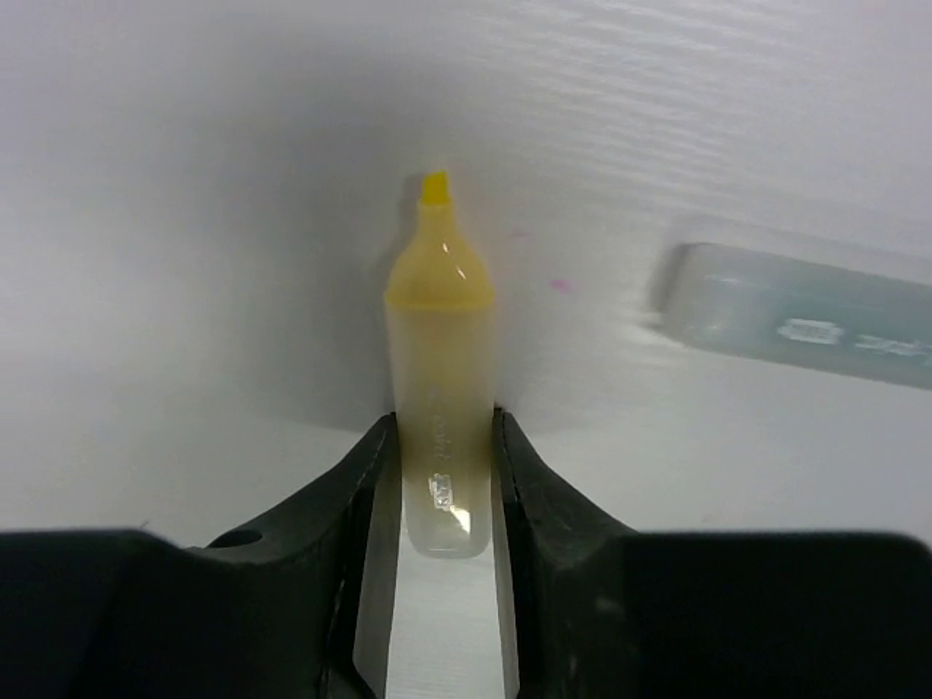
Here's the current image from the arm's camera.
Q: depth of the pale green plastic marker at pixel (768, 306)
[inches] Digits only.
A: 5.1
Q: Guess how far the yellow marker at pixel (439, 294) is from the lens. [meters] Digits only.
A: 0.115
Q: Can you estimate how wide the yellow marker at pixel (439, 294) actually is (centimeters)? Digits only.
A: 2.3
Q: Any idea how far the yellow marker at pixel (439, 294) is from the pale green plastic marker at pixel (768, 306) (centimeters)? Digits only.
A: 7.5
